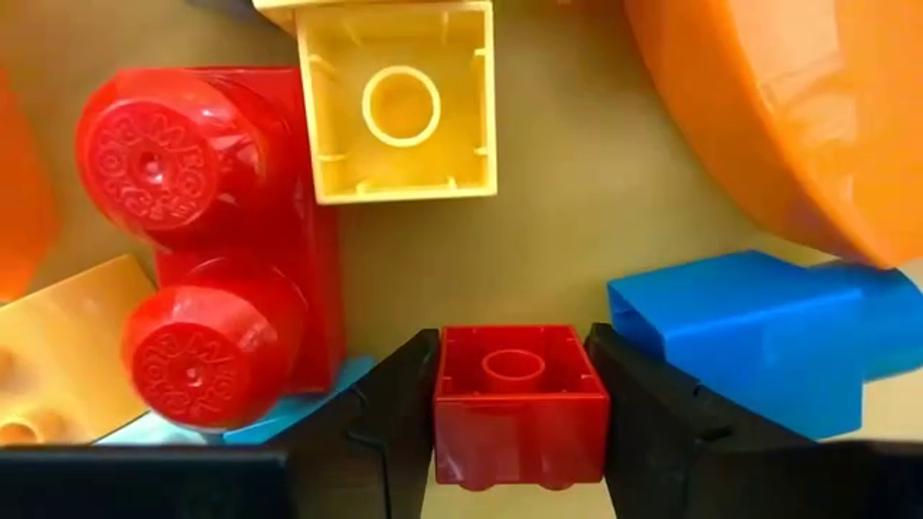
**Turn the photo upside down with a half-turn. Is the yellow block located at (68, 401) then to the right or left of the blue block located at (780, 330)?
A. left
B. right**
B

**Starting at the red two-stud block located at (521, 398) in the picture, which direction, left or right, leads horizontally to the yellow block located at (68, 401)?
A. right
B. left**
B

**Reading the scene right to left like a line of text, which comes first, the red two-stud block located at (521, 398) or the blue block located at (780, 330)?
A. the red two-stud block
B. the blue block**
B

